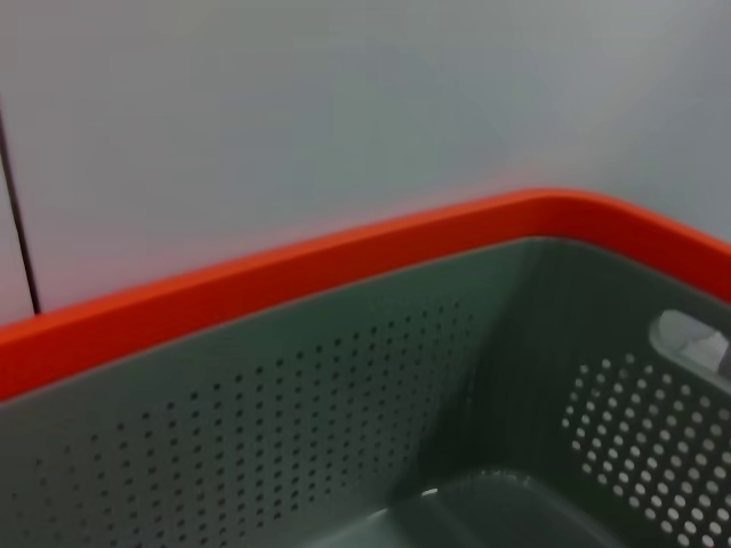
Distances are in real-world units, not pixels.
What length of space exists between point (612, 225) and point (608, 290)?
0.116ft

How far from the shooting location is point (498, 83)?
31.3cm

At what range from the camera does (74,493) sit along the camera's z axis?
0.273m

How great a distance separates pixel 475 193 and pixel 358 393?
0.115m

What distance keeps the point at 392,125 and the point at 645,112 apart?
0.579ft

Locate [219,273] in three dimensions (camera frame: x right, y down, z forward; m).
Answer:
(-0.053, -0.002, 0.267)

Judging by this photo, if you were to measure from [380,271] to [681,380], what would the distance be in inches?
6.40

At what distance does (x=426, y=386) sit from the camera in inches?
14.86

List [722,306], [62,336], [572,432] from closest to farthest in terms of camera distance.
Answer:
1. [62,336]
2. [722,306]
3. [572,432]

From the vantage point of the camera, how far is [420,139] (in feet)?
0.997

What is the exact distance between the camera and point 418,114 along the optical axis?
0.296 meters

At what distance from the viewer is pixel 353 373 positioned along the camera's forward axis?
33.7 cm

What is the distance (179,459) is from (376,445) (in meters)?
0.119

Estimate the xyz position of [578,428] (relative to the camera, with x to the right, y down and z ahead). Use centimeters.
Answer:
(12.7, 8.6, 40.3)

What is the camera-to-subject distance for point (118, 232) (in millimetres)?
246

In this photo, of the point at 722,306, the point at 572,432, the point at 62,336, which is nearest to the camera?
the point at 62,336

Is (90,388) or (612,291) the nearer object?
(90,388)

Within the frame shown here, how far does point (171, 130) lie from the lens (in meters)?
0.238

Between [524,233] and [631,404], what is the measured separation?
0.109 meters

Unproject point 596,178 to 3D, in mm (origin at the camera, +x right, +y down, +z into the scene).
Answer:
(133, -56, 391)

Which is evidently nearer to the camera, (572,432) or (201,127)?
(201,127)

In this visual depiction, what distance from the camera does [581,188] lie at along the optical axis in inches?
15.24

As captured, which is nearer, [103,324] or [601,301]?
[103,324]
